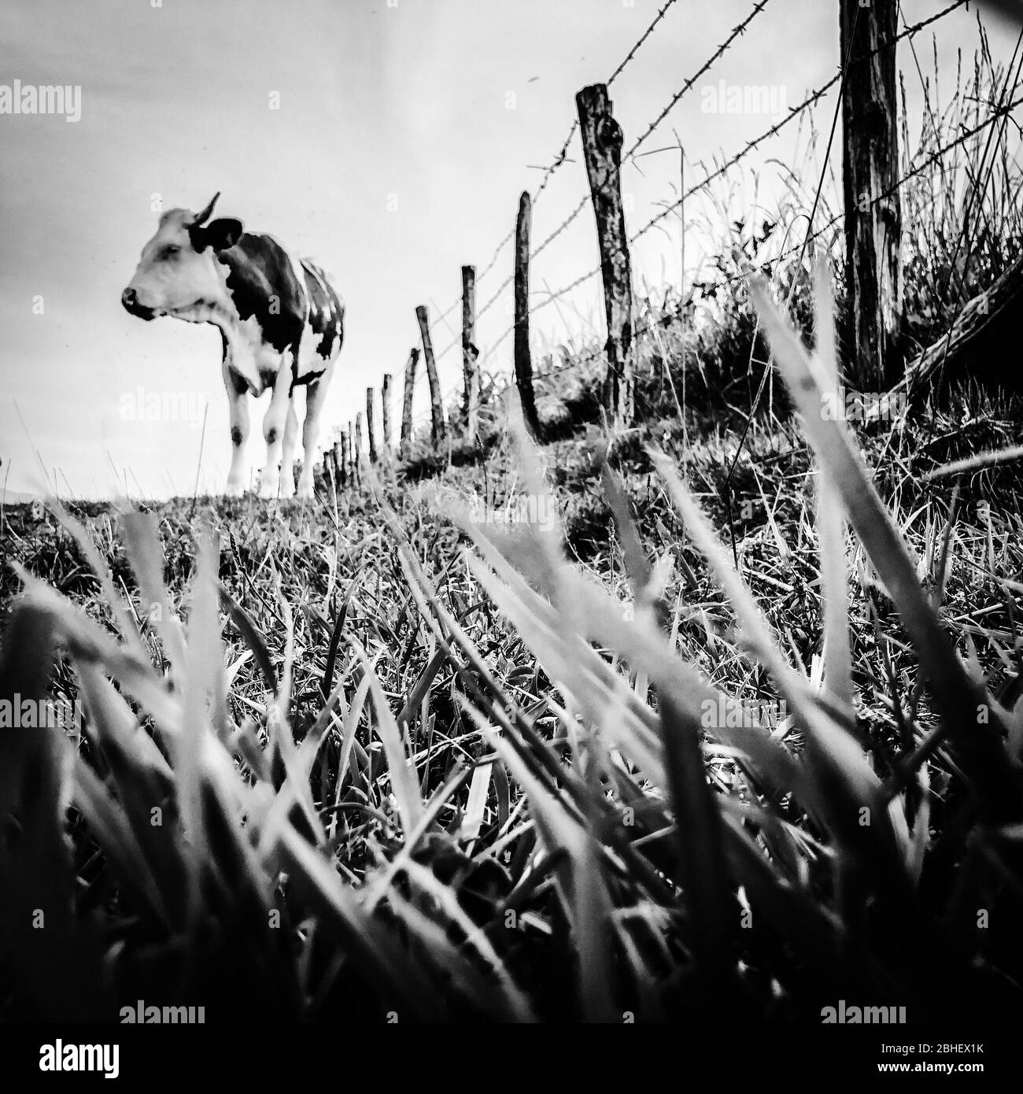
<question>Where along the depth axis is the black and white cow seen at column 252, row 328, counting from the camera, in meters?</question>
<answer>3.54 metres.</answer>
